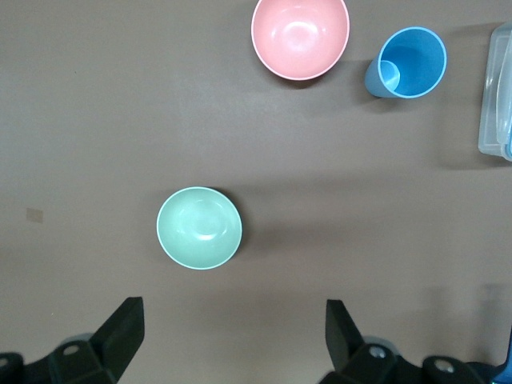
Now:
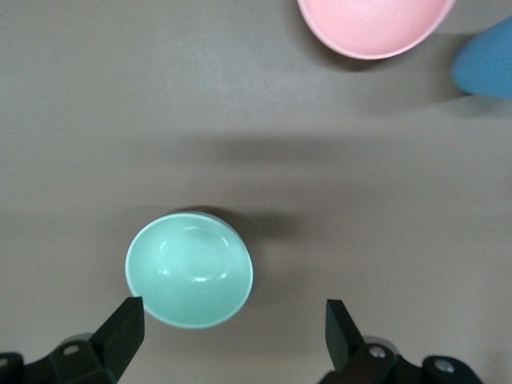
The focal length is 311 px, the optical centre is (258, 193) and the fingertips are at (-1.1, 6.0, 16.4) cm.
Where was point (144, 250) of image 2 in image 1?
[168, 215]
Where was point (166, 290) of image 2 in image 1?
[184, 244]
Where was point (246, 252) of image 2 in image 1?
[237, 215]
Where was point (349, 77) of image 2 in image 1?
[297, 92]
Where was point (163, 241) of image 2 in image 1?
[181, 209]
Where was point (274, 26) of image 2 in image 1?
[245, 65]
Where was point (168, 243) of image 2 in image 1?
[184, 211]
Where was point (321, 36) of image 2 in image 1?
[271, 69]
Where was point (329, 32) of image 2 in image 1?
[276, 66]
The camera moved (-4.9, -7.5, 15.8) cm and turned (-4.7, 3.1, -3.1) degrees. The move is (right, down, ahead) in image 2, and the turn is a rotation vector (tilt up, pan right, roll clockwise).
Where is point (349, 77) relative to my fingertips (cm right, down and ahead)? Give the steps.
Same point in image 1: (297, 92)
Lens distortion: small
With the camera's turn undone = (297, 92) rotated by (4.7, -3.1, 3.1) degrees = (287, 66)
Shift in x = 287 − 349 = -62 px
Pixels from centre = 287 − 258 = 29 px
Depth = (focal length × move right − pixels from centre × move ahead) ÷ shift = (311 × (-4.9) − 29 × 15.8) ÷ (-62) = (-1523.9 − 458.2) ÷ (-62) = -1982.1 ÷ (-62) = 32.0 cm
Right of the camera = (x − centre x) × depth ÷ focal length = (349 − 258) × 32.0 ÷ 311 = 9.4 cm
Down from the camera = (y − centre y) × depth ÷ focal length = (77 − 193) × 32.0 ÷ 311 = -11.9 cm
Offset = (right, down, depth) − fingertips = (9.4, -11.9, 32.0) − (-1.1, 6.0, 16.4) = (10.5, -17.9, 15.6) cm
Would the fingertips close on that exact spot? no
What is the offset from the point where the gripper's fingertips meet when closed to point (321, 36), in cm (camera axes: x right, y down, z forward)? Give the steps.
Same point in image 1: (271, 69)
Lens distortion: small
With the camera's turn undone = (271, 69) rotated by (4.7, -3.1, 3.1) degrees = (262, 39)
Shift in x = 262 − 321 = -59 px
Pixels from centre = 262 − 258 = 4 px
Depth = (focal length × move right − pixels from centre × move ahead) ÷ shift = (311 × (-4.9) − 4 × 15.8) ÷ (-59) = (-1523.9 − 63.2) ÷ (-59) = -1587.1 ÷ (-59) = 26.9 cm
Right of the camera ≈ 5.5 cm
Down from the camera ≈ -13.8 cm
Offset = (right, down, depth) − fingertips = (5.5, -13.8, 26.9) − (-1.1, 6.0, 16.4) = (6.6, -19.8, 10.5) cm
Would the fingertips close on that exact spot? no
